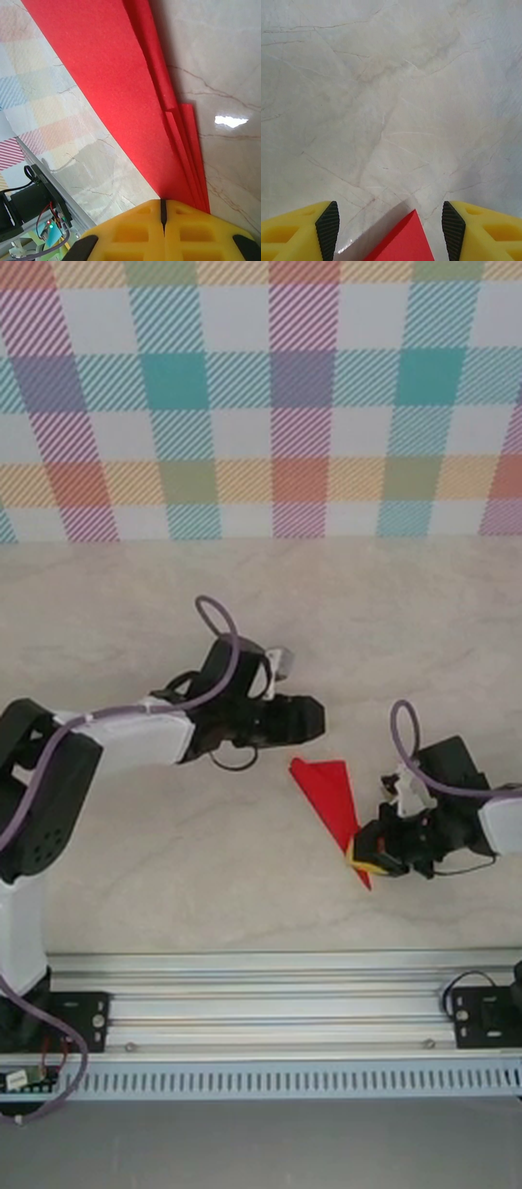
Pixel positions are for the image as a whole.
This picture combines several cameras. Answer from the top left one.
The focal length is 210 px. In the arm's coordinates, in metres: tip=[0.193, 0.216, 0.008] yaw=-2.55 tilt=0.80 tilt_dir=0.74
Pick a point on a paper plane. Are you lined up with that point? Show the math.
Paper plane: at (109, 92)
Spot straight below the gripper: (170, 206)
Gap right in the picture: about -0.030 m
Gap up in the picture: about 0.048 m
Picture right, in the arm's axes = (cos(yaw), sin(yaw)) = (cos(-2.55), sin(-2.55)) = (-0.830, -0.558)
Picture up, in the arm's axes = (-sin(yaw), cos(yaw)) = (0.558, -0.830)
Move = gap right * picture right + gap up * picture up = -0.030 * (-0.830, -0.558) + 0.048 * (0.558, -0.830) = (0.052, -0.023) m
New position = tip + move = (0.193, 0.216) + (0.052, -0.023) = (0.245, 0.193) m
Distance to move = sqrt(0.052^2 + (-0.023)^2) = 0.057 m
Lined up (within 0.02 m)? 0.057 >= 0.02, so no
